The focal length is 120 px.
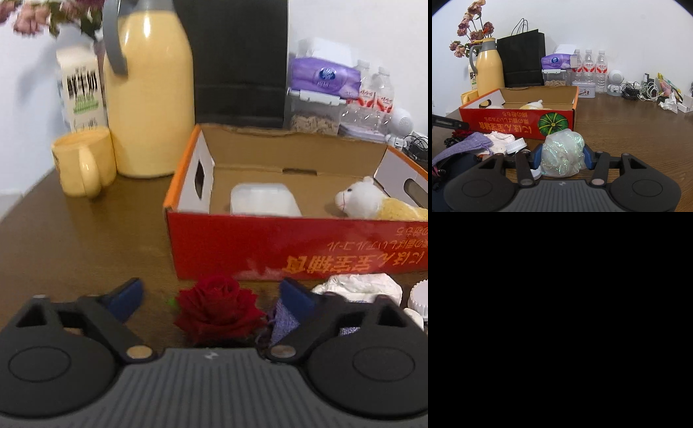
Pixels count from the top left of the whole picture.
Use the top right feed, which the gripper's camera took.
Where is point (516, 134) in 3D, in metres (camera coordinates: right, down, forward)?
(-0.105, 0.038, 0.257)

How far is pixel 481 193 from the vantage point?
39 millimetres

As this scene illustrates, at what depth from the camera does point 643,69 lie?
1.806 ft

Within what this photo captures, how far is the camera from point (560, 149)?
122mm

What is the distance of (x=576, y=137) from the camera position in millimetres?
134

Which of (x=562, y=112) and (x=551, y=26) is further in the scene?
(x=551, y=26)

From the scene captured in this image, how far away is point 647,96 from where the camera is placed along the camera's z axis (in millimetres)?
535

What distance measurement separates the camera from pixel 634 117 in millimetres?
351

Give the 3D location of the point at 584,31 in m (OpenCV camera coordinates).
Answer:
(0.113, -0.452, 0.517)

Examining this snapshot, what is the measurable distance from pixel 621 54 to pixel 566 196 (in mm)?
700

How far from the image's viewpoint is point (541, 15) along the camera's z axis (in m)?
0.493

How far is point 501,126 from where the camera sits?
25.3 centimetres

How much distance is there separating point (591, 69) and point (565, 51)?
0.502 ft

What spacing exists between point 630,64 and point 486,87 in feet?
2.431

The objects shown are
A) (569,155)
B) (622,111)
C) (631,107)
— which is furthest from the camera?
(631,107)

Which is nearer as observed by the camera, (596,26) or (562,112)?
(562,112)

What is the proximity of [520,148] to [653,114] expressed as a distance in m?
0.458

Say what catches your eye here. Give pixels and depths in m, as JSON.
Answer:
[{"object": "purple pouch", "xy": [463, 146], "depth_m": 0.165}, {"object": "crumpled iridescent plastic ball", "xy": [562, 151], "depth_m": 0.121}]
